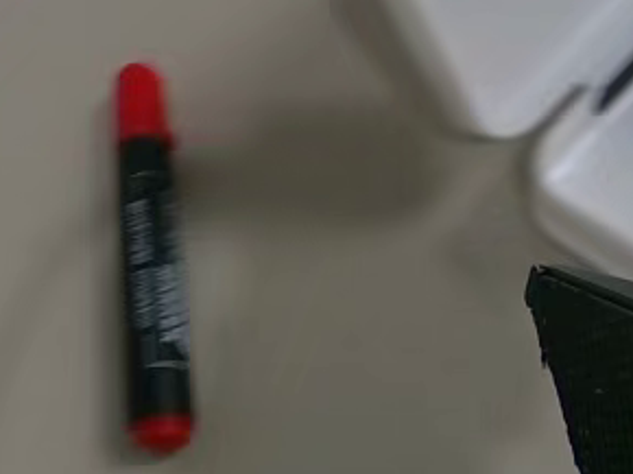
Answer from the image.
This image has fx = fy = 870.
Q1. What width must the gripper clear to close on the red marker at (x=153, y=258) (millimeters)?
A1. I'd estimate 18 millimeters.

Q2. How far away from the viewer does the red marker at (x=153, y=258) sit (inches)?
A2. The red marker at (x=153, y=258) sits about 9.8 inches away.

